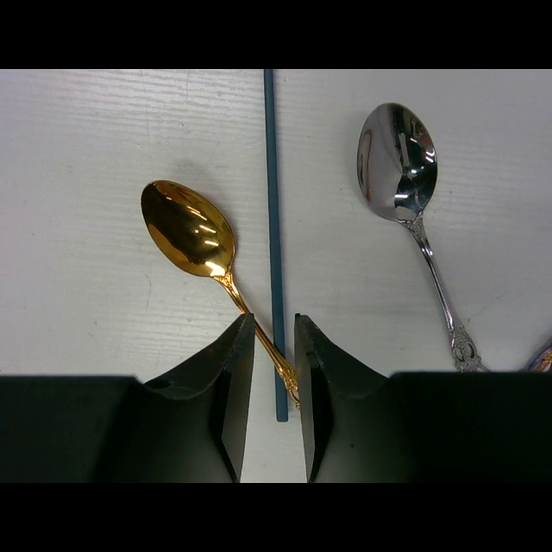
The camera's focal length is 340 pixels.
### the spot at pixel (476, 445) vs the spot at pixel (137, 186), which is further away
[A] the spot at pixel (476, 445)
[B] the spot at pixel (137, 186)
B

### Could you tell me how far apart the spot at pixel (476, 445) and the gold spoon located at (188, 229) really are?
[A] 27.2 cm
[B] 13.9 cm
B

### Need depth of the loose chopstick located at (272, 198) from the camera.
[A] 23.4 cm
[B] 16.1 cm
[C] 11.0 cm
B

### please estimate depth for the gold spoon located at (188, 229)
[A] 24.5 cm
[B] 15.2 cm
B

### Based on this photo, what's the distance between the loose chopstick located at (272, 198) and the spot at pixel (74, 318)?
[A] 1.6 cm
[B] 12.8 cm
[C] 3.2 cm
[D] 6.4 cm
B

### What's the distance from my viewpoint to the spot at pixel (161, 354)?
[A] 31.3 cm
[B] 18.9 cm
B

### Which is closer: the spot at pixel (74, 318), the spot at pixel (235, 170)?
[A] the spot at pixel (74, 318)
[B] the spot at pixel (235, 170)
B

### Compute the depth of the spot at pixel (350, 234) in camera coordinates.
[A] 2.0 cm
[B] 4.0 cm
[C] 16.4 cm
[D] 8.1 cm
C

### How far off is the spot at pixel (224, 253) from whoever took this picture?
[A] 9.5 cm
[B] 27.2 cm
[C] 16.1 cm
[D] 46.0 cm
C

